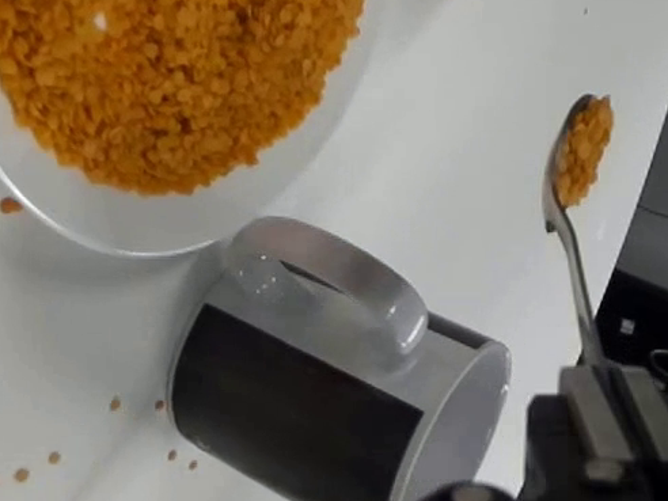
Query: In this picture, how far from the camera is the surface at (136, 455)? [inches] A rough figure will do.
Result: 13
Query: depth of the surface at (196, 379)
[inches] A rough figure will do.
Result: 13
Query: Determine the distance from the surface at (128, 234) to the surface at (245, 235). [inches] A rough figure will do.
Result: 2
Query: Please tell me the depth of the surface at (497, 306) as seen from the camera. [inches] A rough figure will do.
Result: 26
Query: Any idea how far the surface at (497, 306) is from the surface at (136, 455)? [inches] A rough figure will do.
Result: 14
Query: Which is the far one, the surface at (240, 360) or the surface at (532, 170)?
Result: surface at (532, 170)
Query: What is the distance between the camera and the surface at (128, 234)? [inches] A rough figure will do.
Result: 11
